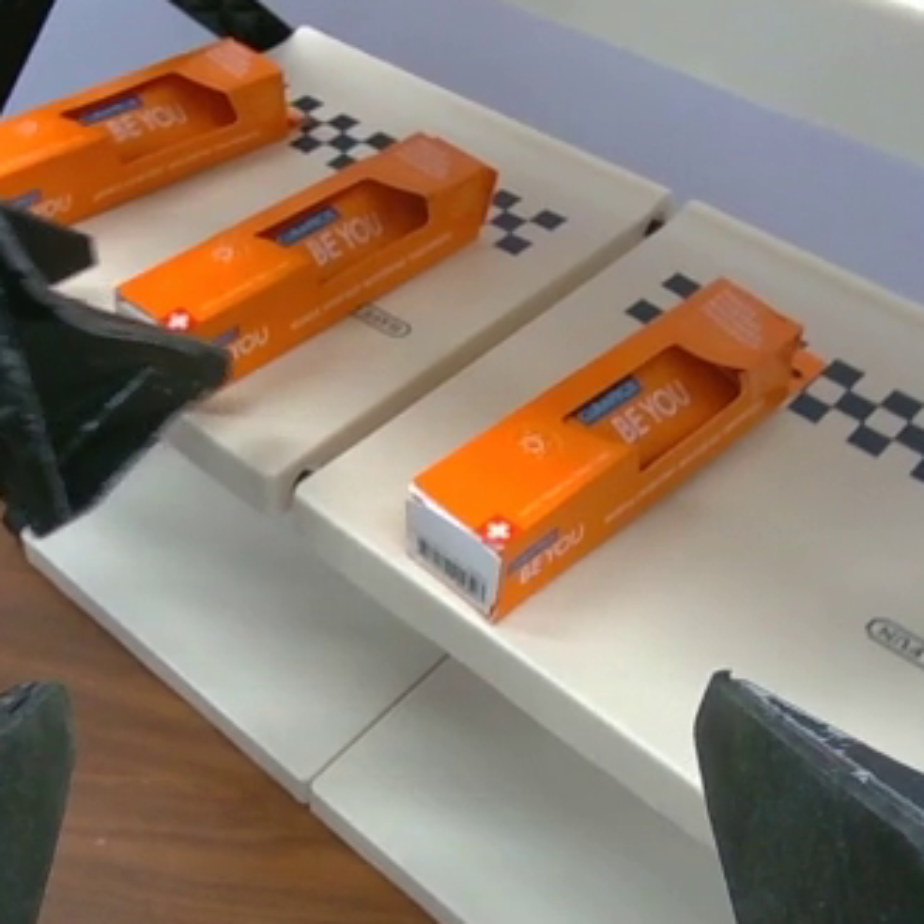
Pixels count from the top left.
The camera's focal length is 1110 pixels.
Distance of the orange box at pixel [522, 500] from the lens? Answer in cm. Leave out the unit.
31.8
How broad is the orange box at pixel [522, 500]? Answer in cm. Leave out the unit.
4.8
